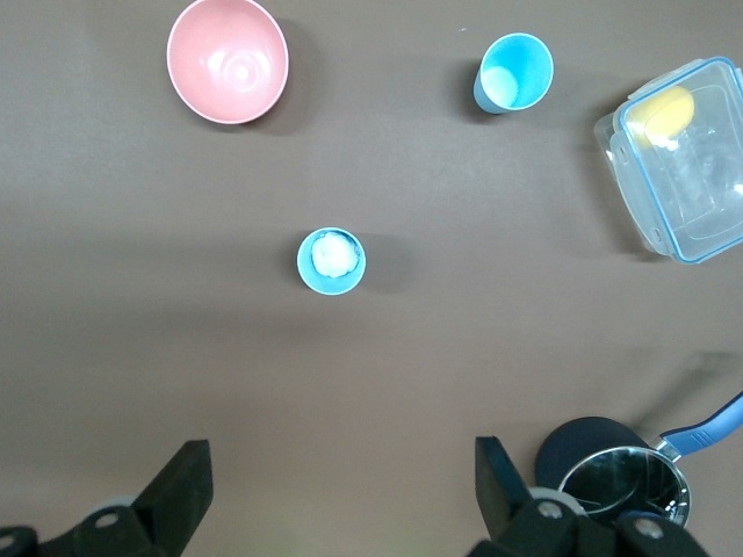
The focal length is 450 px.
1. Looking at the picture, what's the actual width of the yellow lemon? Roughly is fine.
about 54 mm
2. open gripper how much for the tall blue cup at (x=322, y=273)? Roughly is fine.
about 81 mm
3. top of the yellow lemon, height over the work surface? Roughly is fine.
about 64 mm
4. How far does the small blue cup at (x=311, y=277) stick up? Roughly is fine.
about 57 mm
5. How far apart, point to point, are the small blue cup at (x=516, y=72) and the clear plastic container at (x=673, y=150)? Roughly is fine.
about 199 mm
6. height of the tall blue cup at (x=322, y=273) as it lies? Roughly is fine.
about 46 mm
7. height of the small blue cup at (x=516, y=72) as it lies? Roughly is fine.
about 59 mm
